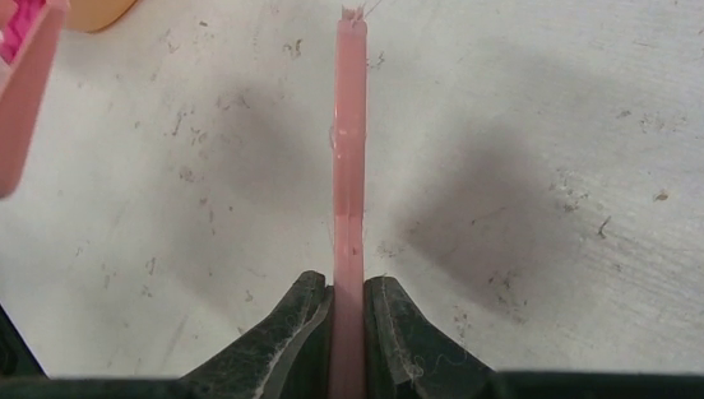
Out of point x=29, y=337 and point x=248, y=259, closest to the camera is point x=248, y=259.
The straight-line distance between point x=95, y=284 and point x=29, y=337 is 110 mm.
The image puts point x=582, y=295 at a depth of 257 mm.
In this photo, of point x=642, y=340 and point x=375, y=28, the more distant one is point x=375, y=28.
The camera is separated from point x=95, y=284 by 488 mm.
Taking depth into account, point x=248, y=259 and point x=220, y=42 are 197 mm apart.
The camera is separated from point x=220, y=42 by 472 mm.
